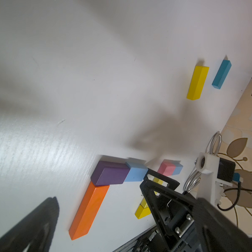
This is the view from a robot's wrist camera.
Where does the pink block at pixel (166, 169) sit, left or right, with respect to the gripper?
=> Right.
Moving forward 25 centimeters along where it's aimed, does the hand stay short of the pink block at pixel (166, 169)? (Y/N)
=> N.
